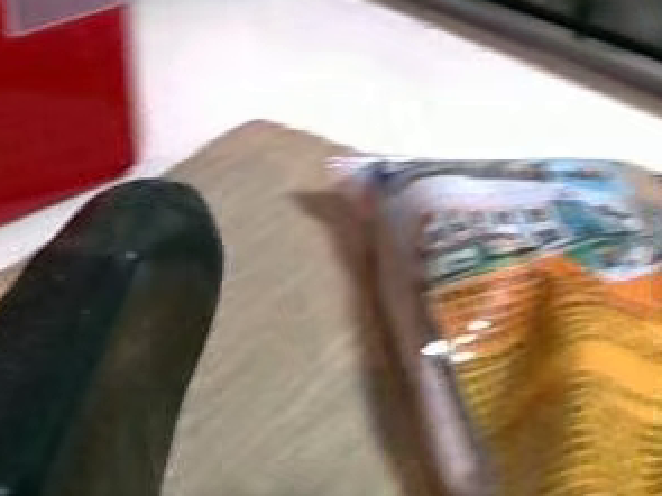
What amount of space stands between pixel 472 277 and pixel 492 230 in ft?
0.061

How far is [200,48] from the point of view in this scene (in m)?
0.368

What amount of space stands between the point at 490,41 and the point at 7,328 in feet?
1.136

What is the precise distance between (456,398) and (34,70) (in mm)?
136

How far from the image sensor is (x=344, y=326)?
22.4cm

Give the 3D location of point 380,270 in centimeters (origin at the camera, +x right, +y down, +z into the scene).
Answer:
(1.2, 0.6, 23.5)

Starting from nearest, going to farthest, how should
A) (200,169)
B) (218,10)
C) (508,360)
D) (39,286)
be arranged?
(39,286)
(508,360)
(200,169)
(218,10)

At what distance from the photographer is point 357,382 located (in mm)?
208

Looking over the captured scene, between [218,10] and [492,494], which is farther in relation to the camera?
[218,10]

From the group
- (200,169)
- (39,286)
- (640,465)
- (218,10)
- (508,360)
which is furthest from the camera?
(218,10)

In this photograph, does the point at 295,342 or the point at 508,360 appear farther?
the point at 295,342

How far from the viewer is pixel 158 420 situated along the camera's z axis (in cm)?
8.5

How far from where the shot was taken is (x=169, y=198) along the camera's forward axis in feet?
0.302

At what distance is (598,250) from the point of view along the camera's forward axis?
215mm

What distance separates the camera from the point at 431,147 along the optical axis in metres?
0.307

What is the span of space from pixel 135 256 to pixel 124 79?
0.643ft

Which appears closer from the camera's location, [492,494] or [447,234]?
[492,494]

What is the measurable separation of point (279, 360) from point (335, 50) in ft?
0.629

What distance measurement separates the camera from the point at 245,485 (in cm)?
18.4

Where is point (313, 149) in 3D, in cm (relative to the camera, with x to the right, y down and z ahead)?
(-0.6, -3.2, 29.6)

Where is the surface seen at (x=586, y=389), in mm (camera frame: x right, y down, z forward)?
(48, 26, 173)

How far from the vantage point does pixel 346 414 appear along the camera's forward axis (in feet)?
0.656

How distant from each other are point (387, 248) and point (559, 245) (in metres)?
0.044
